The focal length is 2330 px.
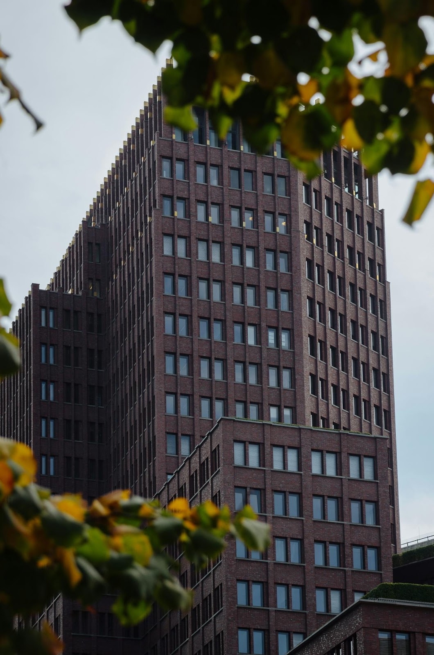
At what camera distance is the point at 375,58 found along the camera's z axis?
1254cm

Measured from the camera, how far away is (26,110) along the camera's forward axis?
13.6 m

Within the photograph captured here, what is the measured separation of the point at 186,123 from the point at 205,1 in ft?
2.54

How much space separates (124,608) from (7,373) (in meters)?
1.85

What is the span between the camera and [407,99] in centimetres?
1241

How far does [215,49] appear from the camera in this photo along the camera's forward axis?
41.8 feet

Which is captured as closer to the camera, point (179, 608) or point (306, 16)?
point (306, 16)

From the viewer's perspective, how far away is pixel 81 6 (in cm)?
1278

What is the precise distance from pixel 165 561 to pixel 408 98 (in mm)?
3302

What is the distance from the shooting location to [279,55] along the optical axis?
12387 millimetres

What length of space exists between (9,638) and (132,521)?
1943 millimetres

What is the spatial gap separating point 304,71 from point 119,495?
2.99 metres

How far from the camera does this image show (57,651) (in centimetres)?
1216

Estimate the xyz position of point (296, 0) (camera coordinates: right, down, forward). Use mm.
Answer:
(405, -1661, 11841)

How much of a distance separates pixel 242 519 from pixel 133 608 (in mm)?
862

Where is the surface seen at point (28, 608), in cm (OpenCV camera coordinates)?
(-100, 149, 1237)

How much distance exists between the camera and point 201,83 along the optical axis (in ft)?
42.2

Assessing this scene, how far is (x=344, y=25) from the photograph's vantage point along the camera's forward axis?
39.7 feet

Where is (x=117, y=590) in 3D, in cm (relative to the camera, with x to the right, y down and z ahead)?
(-57, 150, 1323)
